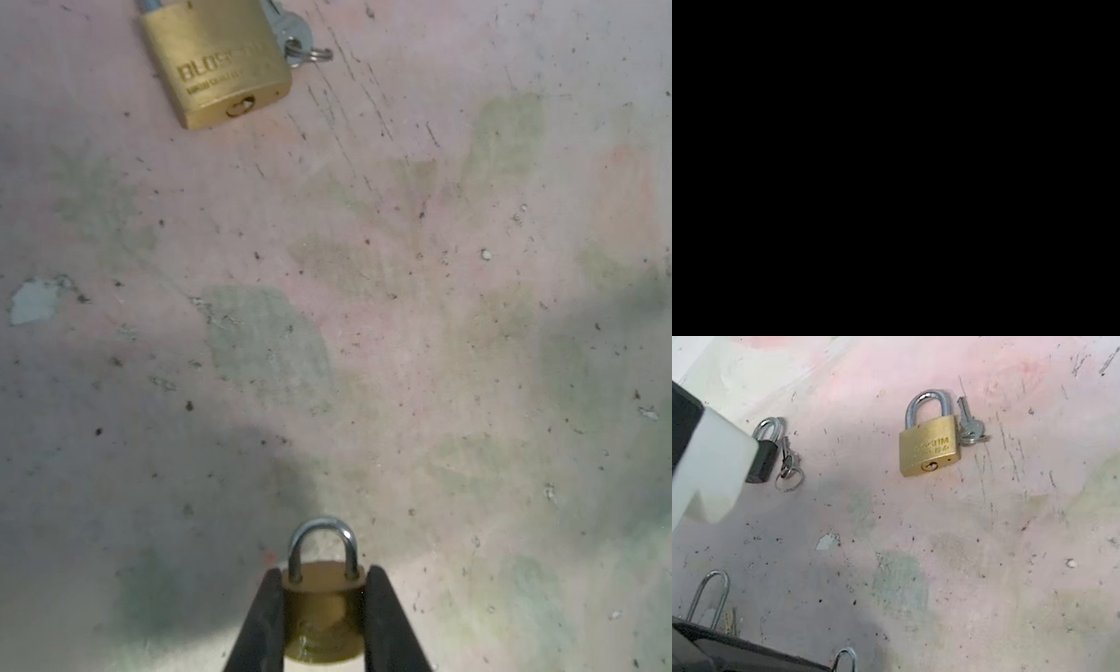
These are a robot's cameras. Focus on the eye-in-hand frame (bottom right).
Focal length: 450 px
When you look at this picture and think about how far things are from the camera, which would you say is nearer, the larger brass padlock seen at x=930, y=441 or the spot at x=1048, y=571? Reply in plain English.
In this photo, of the larger brass padlock seen at x=930, y=441 and the spot at x=1048, y=571, the one closer to the camera is the spot at x=1048, y=571.

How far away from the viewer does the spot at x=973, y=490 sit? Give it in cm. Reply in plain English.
Relative to the camera, the spot at x=973, y=490 sits at a depth of 25.3 centimeters.

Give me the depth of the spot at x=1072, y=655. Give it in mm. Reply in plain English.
The spot at x=1072, y=655 appears at a camera distance of 190 millimeters.

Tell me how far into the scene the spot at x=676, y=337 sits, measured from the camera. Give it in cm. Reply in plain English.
From the viewpoint of this photo, the spot at x=676, y=337 is 52.6 centimeters away.

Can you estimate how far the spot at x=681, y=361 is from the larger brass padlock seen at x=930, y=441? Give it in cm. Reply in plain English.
The actual distance between the larger brass padlock seen at x=930, y=441 and the spot at x=681, y=361 is close to 34.8 centimeters.

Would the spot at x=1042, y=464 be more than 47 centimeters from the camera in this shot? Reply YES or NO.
NO

